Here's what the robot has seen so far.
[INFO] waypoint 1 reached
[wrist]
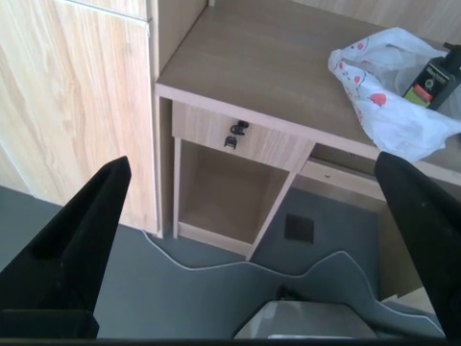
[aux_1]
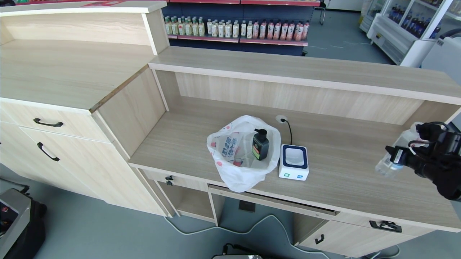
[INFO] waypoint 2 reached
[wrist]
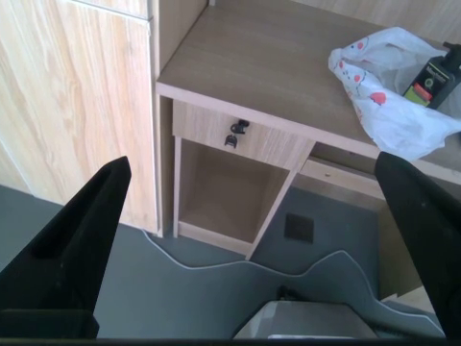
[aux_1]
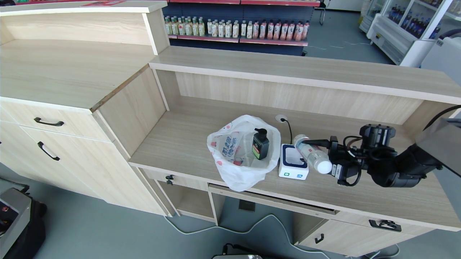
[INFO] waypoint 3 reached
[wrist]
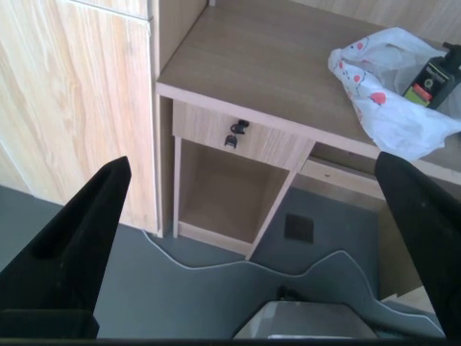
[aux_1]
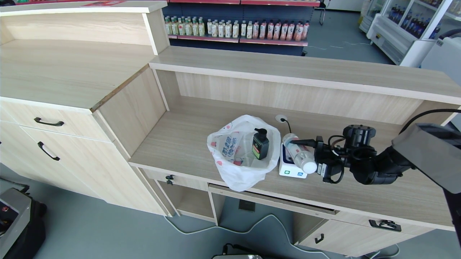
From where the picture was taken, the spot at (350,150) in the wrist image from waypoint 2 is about 59 centimeters away.
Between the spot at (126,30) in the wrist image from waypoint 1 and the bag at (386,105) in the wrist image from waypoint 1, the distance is 44 centimeters.
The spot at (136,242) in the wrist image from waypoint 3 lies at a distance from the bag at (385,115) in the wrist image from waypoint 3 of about 86 centimeters.
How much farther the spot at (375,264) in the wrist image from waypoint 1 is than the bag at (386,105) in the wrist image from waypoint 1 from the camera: 64 centimeters.
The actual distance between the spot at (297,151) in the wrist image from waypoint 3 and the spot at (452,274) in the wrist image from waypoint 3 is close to 57 centimeters.
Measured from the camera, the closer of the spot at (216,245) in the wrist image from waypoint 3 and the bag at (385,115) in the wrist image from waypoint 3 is the bag at (385,115) in the wrist image from waypoint 3.
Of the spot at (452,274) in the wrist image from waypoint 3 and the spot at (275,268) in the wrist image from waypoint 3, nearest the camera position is the spot at (452,274) in the wrist image from waypoint 3.
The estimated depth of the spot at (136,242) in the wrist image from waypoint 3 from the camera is 107 centimeters.
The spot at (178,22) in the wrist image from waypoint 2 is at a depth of 60 centimeters.
